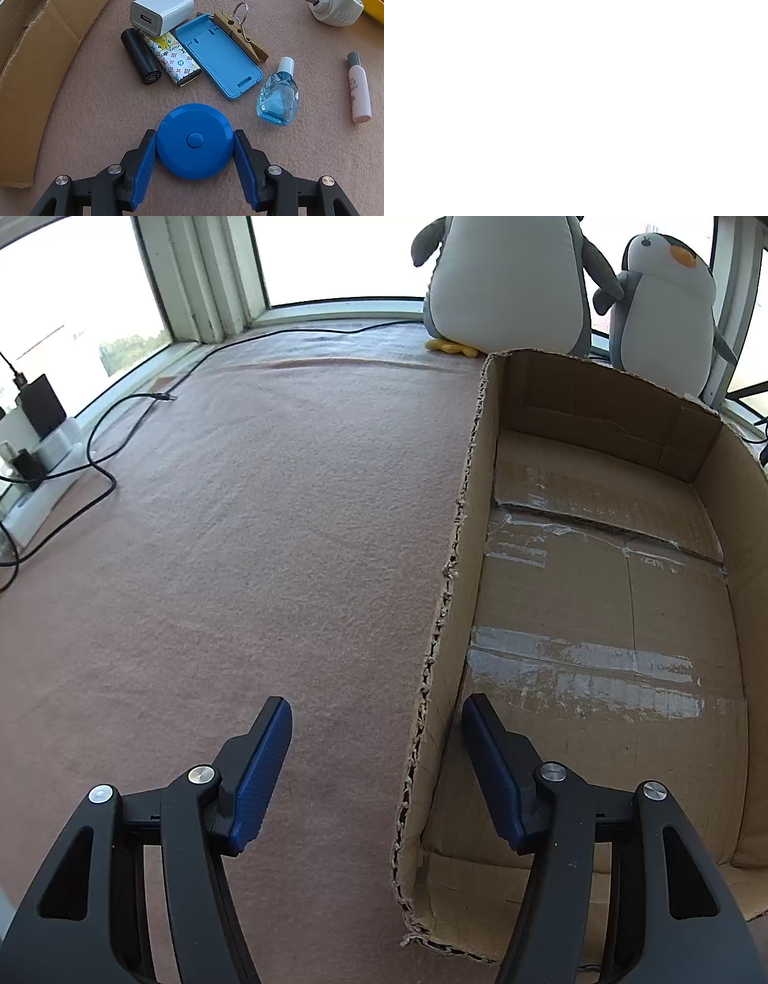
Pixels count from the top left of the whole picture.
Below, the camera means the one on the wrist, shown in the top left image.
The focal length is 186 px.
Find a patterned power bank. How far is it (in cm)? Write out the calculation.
Location: (174, 60)
Endpoints: (158, 60), (178, 42)
Size in the image = √((178 - 158)² + (60 - 42)²) = 27 px
Physical size ≈ 2.1 cm
Depth = focal length × physical size / size in the image = 186 × 2.1 / 27 = 14.5 cm
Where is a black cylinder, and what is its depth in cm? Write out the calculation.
Location: (141, 55)
Endpoints: (131, 60), (150, 51)
Size in the image = √((150 - 131)² + (60 - 51)²) = 21 px
Physical size ≈ 1.6 cm
Depth = focal length × physical size / size in the image = 186 × 1.6 / 21 = 14.2 cm
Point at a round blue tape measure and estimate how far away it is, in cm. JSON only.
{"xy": [193, 157], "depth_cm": 10.5}
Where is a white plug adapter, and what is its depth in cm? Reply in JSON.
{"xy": [333, 3], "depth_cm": 13.7}
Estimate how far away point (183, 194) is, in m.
0.108
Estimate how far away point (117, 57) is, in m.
0.152
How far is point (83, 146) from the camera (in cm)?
12.1
